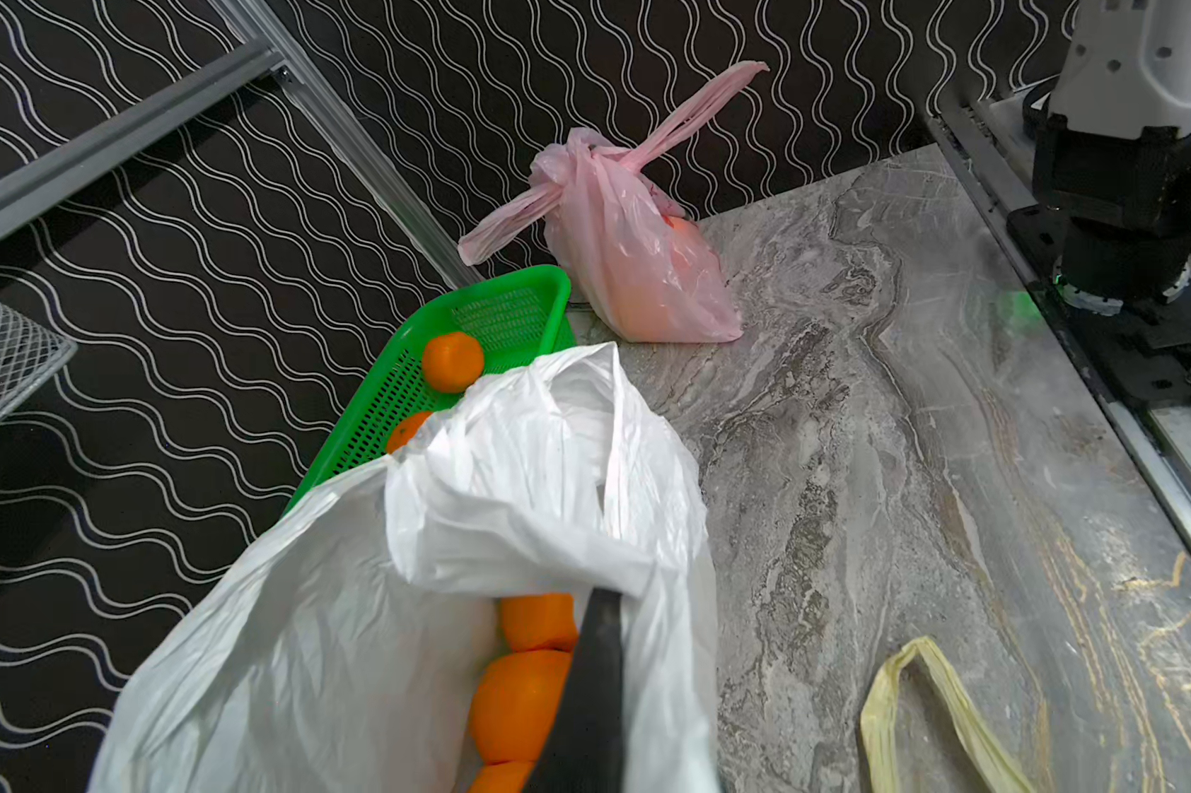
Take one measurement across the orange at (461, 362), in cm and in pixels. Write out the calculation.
Real span ≈ 7.4 cm
Opposite edges: (422, 362), (484, 362)
Span in the image = 484 - 422 = 62 px
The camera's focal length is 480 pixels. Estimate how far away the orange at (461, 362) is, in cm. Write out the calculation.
Distance from the camera = focal length · real span / span in the image = 480 · 7.4 / 62 = 57.3 cm
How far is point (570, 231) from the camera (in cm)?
51.1
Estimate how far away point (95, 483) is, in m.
0.417
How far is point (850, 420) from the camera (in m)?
0.384
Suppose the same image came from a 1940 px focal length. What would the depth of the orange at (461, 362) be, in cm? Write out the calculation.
Distance from the camera = focal length · real span / span in the image = 1940 · 7.4 / 62 = 231.5 cm
